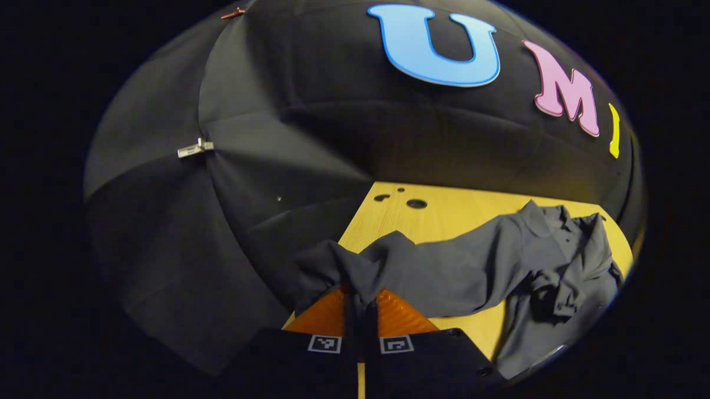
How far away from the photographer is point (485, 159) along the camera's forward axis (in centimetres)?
42.6

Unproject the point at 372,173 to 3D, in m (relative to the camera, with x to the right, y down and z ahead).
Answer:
(0.054, -0.096, 0.590)

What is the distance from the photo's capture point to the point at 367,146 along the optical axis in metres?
0.513

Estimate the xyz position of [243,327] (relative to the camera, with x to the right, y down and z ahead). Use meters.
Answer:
(-0.334, 0.420, 0.354)

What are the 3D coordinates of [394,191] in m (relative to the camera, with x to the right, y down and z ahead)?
(0.115, -0.028, 0.542)

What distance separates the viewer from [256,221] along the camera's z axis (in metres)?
0.504

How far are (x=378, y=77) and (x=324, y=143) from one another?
0.859ft

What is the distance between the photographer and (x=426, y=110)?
15.27 inches

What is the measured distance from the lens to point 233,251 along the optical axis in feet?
1.425

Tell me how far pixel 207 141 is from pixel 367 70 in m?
0.459

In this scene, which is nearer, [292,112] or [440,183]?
[292,112]

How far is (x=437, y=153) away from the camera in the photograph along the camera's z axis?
1.540 ft

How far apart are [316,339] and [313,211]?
54.4 centimetres

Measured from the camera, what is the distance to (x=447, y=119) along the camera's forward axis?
38.6 cm

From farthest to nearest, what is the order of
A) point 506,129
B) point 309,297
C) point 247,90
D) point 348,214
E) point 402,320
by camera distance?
point 348,214 > point 247,90 > point 506,129 > point 309,297 > point 402,320

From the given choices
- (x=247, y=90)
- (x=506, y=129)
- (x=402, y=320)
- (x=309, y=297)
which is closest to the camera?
(x=402, y=320)

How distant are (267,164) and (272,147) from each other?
0.179 ft

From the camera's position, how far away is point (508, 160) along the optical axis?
0.394 m

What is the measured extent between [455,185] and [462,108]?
0.897 ft

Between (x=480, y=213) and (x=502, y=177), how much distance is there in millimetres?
184

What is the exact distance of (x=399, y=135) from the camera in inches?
18.17

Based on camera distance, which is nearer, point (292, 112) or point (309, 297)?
point (309, 297)

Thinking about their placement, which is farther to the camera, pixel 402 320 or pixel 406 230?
pixel 406 230
